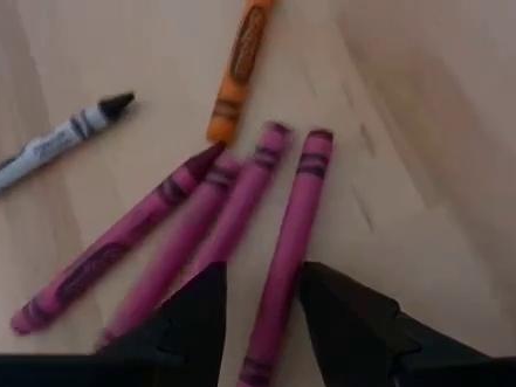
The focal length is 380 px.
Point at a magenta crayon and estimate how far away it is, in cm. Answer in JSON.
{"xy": [133, 227], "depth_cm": 12.3}
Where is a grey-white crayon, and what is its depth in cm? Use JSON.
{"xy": [97, 117], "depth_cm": 13.5}
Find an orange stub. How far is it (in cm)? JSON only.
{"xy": [234, 83], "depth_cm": 12.1}
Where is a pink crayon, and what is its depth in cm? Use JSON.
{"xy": [140, 302], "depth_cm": 11.7}
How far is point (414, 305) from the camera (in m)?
0.103
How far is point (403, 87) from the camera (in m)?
0.116
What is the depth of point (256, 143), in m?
0.124
